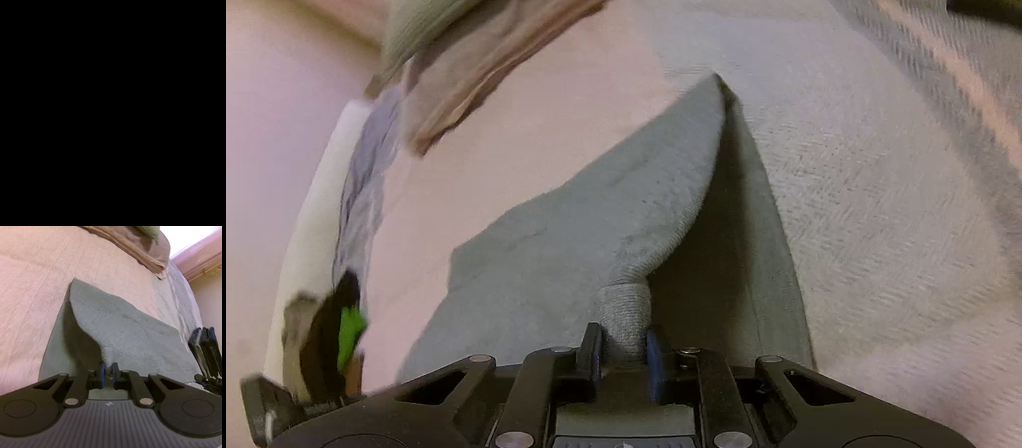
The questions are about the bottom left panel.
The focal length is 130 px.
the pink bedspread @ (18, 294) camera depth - 8 inches.
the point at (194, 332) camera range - 28 inches.
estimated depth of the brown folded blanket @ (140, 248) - 20 inches.
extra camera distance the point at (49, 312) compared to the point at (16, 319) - 2 inches.
